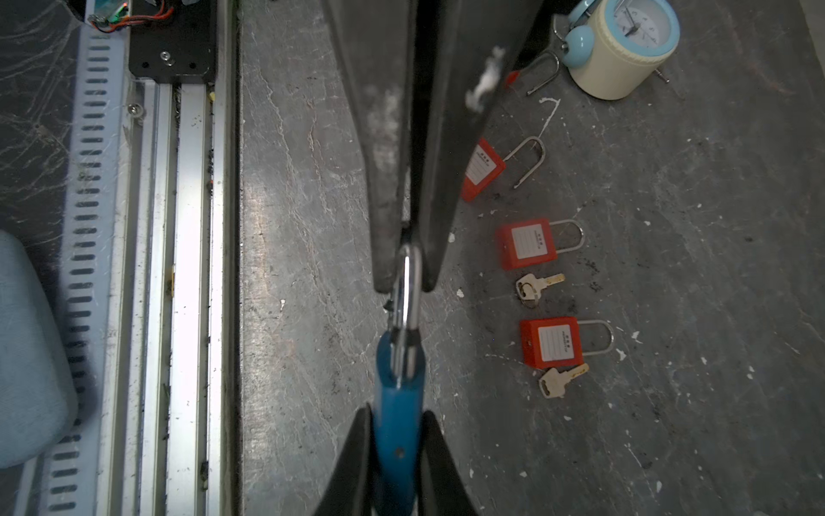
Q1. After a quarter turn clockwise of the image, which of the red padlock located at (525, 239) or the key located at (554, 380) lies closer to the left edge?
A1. The key

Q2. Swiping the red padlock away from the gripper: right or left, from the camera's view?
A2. Right

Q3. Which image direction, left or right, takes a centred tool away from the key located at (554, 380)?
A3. Left

